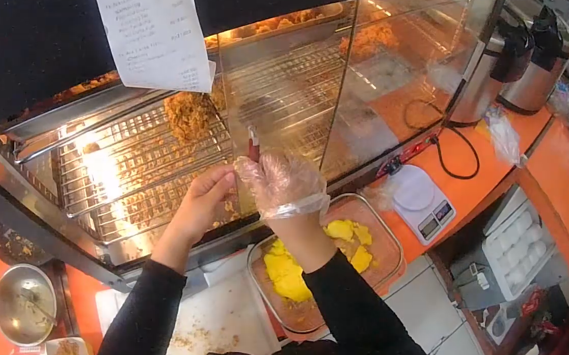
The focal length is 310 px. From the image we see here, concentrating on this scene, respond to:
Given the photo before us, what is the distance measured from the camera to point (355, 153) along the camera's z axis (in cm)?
67.2

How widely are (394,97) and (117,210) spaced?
2.346 ft

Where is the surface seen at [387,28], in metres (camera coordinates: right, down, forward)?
(0.225, -0.293, 0.571)

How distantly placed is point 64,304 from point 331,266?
0.59 meters

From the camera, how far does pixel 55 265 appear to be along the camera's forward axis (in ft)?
1.97

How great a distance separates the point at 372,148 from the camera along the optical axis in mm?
684

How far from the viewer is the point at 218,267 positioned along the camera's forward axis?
2.047 feet

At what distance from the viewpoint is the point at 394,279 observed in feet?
2.15

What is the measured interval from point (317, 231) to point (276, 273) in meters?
0.28

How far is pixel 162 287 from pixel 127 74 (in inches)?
12.38

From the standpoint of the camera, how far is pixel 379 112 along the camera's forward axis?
78.5cm

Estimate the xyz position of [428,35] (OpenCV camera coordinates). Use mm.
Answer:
(376, -328, 663)

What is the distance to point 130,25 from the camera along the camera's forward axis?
13.3 centimetres

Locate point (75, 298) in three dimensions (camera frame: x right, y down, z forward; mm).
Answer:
(-451, 297, 557)

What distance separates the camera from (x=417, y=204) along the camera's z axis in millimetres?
729

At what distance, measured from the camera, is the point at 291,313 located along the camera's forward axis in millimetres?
605

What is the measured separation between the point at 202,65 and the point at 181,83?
1.8 centimetres
